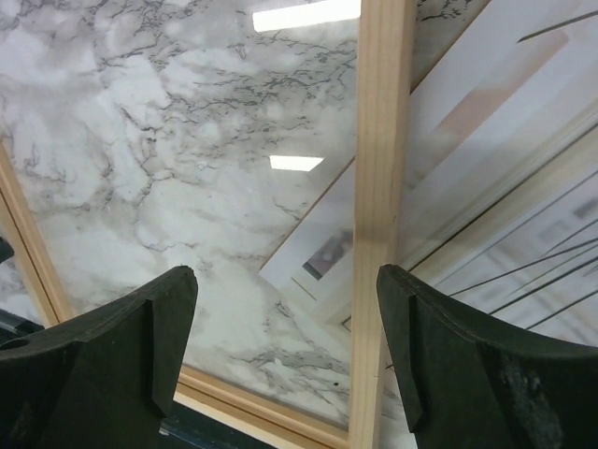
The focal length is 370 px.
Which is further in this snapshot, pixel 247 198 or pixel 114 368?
pixel 247 198

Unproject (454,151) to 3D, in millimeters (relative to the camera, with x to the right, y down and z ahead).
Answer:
(62, -31, 148)

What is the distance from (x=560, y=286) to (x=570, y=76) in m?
0.084

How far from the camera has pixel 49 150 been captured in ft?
0.878

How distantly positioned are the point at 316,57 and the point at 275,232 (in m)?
0.095

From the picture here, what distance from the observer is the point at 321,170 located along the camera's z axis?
0.594 feet

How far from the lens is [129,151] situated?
232mm

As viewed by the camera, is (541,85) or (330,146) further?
(330,146)

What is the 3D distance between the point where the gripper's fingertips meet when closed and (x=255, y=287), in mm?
94

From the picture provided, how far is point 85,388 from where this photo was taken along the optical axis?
7.3cm

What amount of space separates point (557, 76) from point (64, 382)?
0.542 ft

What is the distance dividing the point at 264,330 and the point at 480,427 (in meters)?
0.197

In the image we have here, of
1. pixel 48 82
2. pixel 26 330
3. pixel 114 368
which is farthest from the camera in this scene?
pixel 26 330

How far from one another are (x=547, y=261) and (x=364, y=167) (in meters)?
0.086

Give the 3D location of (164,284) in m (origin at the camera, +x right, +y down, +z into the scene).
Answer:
(-0.045, 0.019, 0.120)

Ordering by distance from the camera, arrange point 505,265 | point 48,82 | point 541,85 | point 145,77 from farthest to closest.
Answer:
point 48,82 > point 145,77 > point 505,265 > point 541,85

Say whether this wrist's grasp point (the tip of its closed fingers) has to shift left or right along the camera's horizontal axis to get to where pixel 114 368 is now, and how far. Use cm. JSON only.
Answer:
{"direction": "left", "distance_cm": 3.7}

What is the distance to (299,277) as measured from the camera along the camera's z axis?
210 mm

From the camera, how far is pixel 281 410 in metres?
0.279

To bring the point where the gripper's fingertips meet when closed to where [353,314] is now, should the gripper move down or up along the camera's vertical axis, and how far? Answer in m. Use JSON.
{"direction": "down", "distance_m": 0.026}

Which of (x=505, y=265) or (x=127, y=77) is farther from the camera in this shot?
(x=127, y=77)

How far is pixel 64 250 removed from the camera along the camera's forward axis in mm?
321

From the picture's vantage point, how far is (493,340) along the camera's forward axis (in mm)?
73

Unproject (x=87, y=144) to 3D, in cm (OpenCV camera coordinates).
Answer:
(-14.5, -5.6, 24.7)

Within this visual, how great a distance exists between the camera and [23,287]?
393 millimetres

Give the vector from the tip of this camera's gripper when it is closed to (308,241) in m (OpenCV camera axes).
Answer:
(0.010, -0.011, 0.049)

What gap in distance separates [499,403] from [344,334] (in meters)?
0.160
